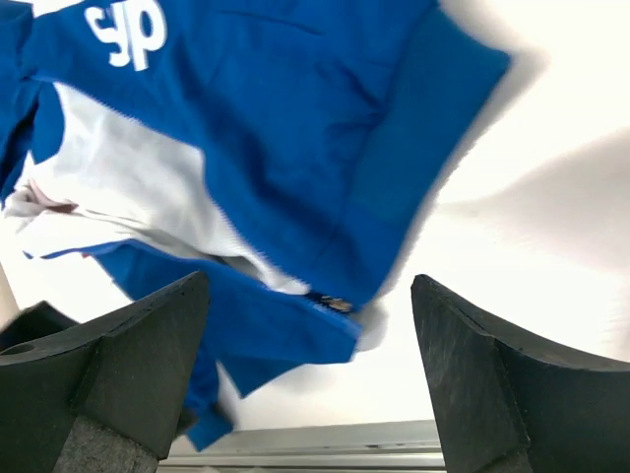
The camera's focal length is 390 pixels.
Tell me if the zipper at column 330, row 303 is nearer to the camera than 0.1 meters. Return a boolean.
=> False
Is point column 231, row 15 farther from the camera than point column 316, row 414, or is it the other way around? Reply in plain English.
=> Of point column 231, row 15 and point column 316, row 414, the one with the larger depth is point column 316, row 414.
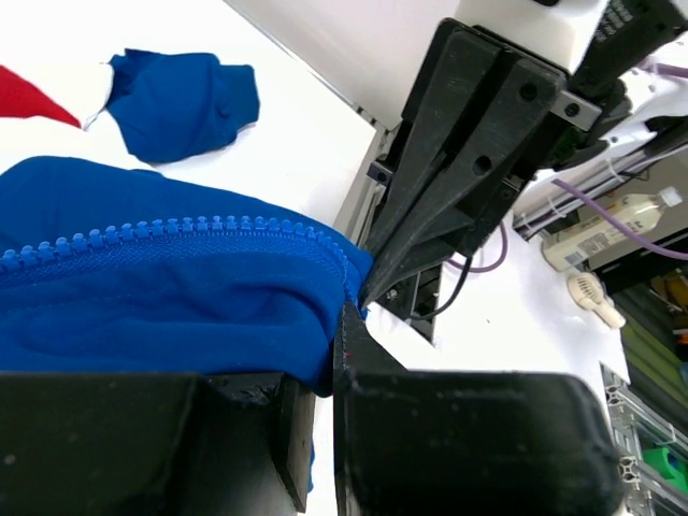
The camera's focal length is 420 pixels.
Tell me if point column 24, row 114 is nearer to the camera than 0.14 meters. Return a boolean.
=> False
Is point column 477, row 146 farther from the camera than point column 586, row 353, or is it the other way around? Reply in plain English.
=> Of point column 477, row 146 and point column 586, row 353, the one with the larger depth is point column 586, row 353.
